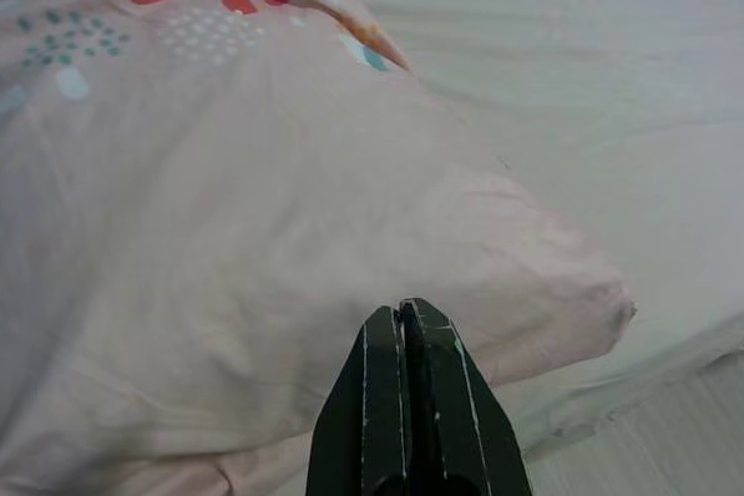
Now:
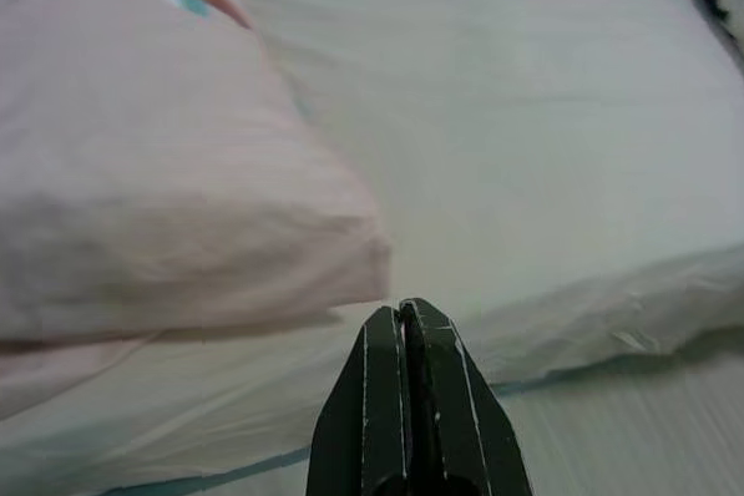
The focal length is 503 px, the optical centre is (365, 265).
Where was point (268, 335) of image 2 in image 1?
hidden
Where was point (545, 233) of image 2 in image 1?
[708, 257]
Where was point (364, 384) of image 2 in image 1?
on the gripper
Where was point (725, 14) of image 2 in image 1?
out of view
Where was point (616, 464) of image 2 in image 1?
[700, 453]
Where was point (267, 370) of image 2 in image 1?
hidden
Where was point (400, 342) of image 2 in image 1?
on the gripper
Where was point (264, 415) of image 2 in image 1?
hidden
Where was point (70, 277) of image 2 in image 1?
hidden
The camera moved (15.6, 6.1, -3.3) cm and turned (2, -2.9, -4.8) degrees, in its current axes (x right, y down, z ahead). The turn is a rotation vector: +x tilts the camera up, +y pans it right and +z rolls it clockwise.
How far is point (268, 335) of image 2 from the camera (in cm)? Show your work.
Match in image 1: hidden, so can't triangulate
Depth ≈ 35.5 cm
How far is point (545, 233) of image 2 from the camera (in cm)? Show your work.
Match in image 1: (708, 257)
Lens distortion: small
Without the rotation = (708, 257) rotated by (-2, 2.9, 4.8) degrees = (746, 305)
Parallax in x = 746 − 545 = 201 px
Pixels from centre = 746 − 365 = 381 px
Depth = (focal length × move right − pixels from centre × move ahead) ÷ parallax = (503 × 15.6 − 381 × (-3.3)) ÷ 201 = (7846.8 − (-1257.3)) ÷ 201 = 9104.1 ÷ 201 = 45.3 cm
